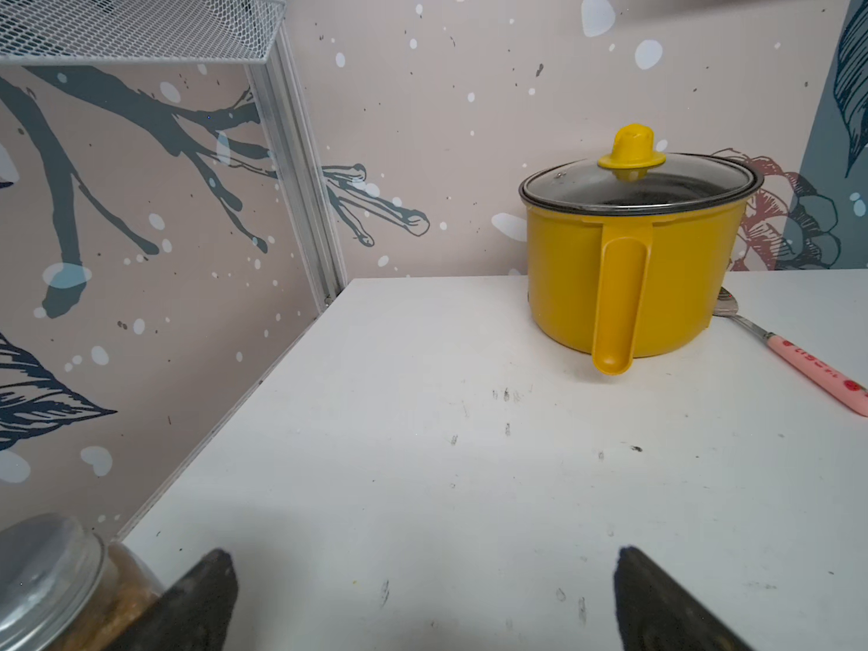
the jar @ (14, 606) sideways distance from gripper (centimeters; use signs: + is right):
-11
